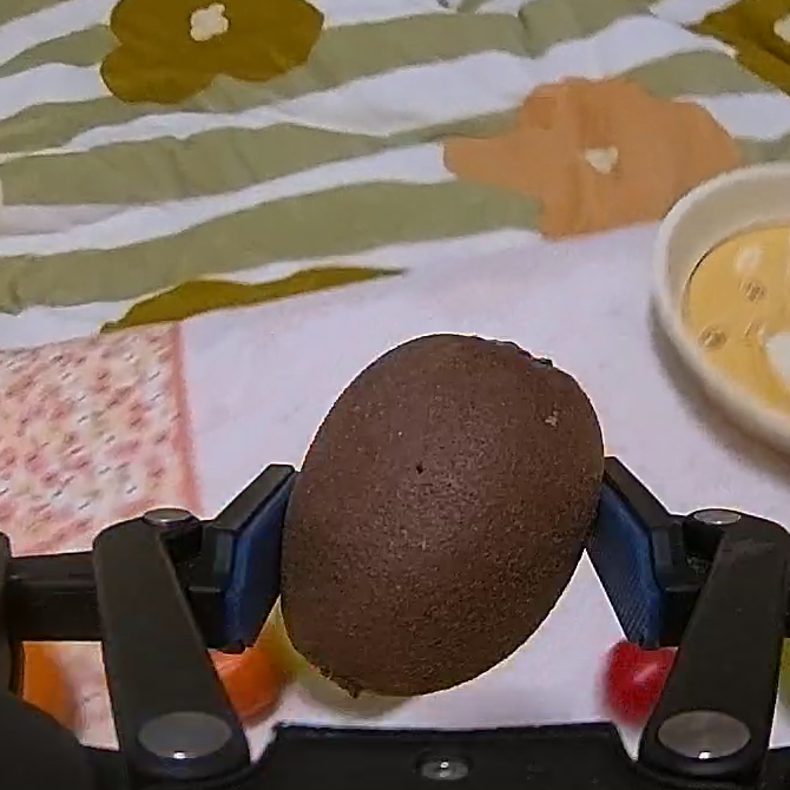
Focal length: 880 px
Question: Looking at the gripper camera image, is the kiwi narrower than 0.065 meters? Return JSON.
Answer: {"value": true}

Question: Relative to the bowl at x=789, y=328, tell me if the kiwi is right or left in the image. Return JSON.
Answer: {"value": "left"}

Question: which direction in depth does the bowl at x=789, y=328 travel to get to the kiwi: farther from the camera or closer to it? Return JSON.
Answer: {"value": "closer"}

